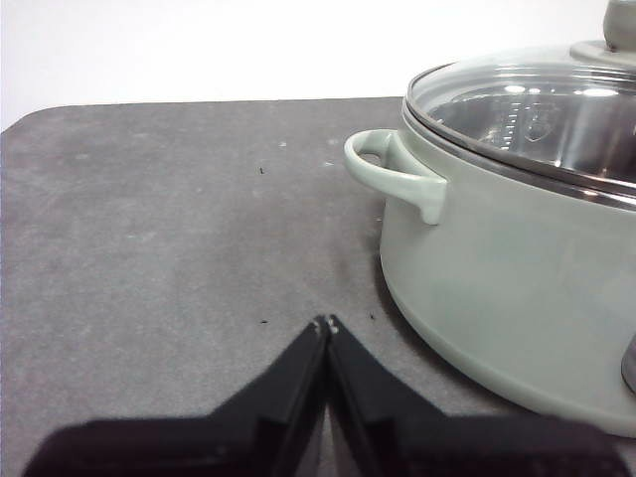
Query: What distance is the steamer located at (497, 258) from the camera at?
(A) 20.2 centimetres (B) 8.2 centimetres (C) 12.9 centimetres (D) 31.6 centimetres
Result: A
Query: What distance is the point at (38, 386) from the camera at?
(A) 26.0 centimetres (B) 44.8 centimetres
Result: A
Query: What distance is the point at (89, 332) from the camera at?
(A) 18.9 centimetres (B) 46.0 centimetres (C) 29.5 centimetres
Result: C
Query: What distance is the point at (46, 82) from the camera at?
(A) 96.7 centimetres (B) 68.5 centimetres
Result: B
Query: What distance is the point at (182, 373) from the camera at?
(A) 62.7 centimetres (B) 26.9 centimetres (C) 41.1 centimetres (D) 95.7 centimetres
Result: B
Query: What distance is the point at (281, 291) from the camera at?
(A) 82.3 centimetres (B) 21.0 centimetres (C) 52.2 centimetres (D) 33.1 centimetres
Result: D
